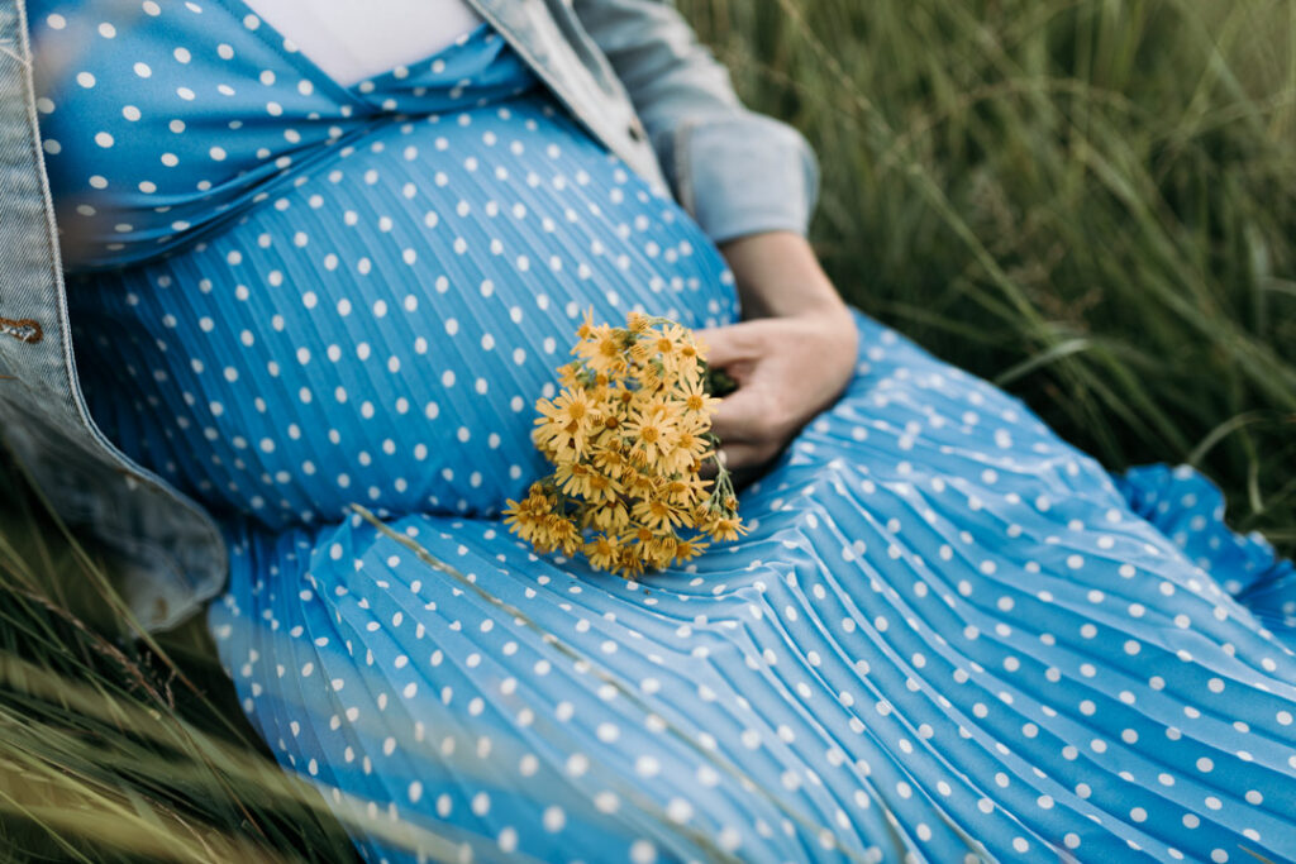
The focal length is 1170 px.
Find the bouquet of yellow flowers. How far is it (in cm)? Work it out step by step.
Location: (629, 452)
Edges: (613, 572), (647, 318)
Apparent size = √((647 - 613)² + (572 - 318)²) = 256 px
Real size ≈ 12.2 cm
Distance from the camera = focal length × real size / apparent size = 1170 × 12.2 / 256 = 55.8 cm
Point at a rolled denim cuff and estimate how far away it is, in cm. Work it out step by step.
Location: (743, 175)
Edges: (658, 151), (818, 195)
Apparent size = √((818 - 658)² + (195 - 151)²) = 166 px
Real size ≈ 11.2 cm
Distance from the camera = focal length × real size / apparent size = 1170 × 11.2 / 166 = 78.9 cm
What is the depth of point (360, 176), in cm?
64.1
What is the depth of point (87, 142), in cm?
57.2
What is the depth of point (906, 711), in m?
0.569
